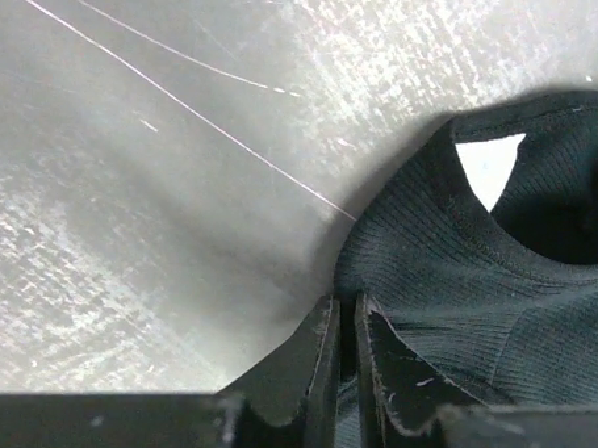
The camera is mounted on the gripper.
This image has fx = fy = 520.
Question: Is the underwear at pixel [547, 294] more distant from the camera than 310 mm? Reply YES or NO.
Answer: NO

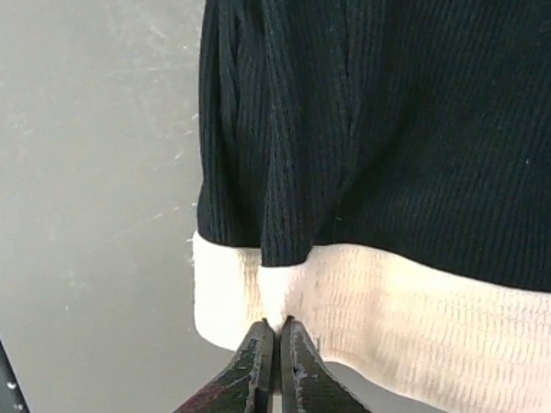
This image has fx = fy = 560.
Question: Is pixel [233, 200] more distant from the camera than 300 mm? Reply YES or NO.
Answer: NO

